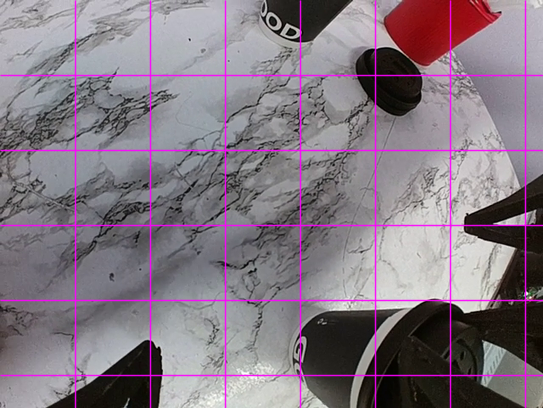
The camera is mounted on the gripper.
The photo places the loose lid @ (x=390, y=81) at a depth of 27.5cm.
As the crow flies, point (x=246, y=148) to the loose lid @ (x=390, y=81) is 18.2cm.
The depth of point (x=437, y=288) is 27.7cm.
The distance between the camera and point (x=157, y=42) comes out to 20.9cm.
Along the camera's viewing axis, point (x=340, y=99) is 27.4cm out.
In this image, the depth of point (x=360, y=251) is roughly 24.4cm.
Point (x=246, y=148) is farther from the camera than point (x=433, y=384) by 15.5cm.
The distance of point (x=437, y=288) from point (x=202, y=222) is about 25.7cm.
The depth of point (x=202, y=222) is 19.6cm.
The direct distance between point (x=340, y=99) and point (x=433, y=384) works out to 26.6cm.
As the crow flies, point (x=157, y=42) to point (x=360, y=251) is 25.9cm.
